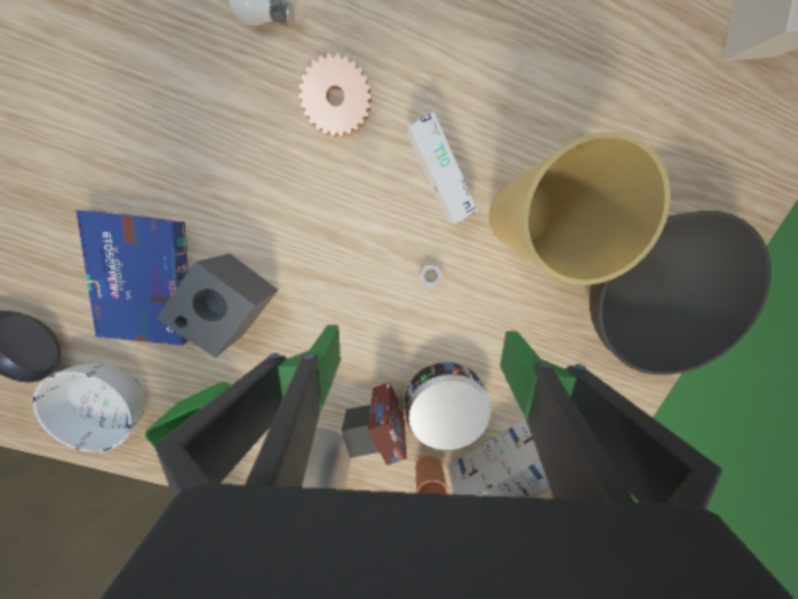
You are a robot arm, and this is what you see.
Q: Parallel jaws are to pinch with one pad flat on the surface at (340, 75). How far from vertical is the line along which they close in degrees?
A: 0 deg
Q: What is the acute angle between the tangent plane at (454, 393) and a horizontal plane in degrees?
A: 0 deg
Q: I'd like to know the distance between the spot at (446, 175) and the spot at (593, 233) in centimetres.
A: 12 cm
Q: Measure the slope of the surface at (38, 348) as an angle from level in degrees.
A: 0 deg
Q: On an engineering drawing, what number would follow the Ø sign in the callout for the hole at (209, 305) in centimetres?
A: 3 cm
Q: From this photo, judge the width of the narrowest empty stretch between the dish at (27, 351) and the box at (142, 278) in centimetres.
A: 4 cm
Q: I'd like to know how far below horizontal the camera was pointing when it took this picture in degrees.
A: 74 deg
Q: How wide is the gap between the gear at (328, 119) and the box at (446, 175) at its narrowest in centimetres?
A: 4 cm
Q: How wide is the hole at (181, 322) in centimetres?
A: 1 cm
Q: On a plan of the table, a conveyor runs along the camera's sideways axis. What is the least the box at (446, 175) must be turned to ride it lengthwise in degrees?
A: 62 deg
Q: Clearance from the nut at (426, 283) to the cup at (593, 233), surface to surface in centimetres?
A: 6 cm
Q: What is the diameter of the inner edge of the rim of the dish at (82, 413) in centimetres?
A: 8 cm
